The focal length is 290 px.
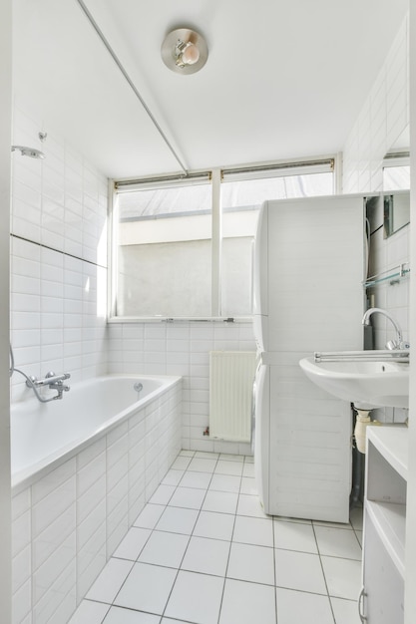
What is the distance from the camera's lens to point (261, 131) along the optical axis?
6.73ft

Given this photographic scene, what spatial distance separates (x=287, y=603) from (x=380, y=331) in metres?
1.25

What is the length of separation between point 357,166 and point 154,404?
6.68 feet

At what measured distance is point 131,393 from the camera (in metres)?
2.49

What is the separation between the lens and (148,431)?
1793 millimetres

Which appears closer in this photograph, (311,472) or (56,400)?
(311,472)

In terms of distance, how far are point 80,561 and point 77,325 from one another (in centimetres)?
154

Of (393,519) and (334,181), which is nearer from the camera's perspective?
(393,519)

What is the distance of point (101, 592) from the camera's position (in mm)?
1171

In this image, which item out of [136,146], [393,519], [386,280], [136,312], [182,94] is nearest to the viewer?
[393,519]

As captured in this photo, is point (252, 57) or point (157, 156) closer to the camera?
point (252, 57)

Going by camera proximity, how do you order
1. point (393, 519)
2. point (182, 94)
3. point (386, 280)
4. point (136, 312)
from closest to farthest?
1. point (393, 519)
2. point (386, 280)
3. point (182, 94)
4. point (136, 312)

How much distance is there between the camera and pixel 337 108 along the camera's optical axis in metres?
1.82

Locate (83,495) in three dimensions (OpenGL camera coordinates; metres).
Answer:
(-0.49, -0.72, -1.15)

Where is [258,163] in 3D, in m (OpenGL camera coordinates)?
(0.43, 1.25, -2.48)

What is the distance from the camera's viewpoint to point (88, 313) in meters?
2.42

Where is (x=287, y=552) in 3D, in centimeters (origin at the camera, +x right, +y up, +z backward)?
(38, -114, -139)

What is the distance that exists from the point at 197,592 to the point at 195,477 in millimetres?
859

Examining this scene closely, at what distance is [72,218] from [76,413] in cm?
146

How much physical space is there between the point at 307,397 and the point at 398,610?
0.88m

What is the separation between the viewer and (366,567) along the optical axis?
95cm

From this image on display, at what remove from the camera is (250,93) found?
1717mm

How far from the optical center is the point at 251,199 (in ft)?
8.41
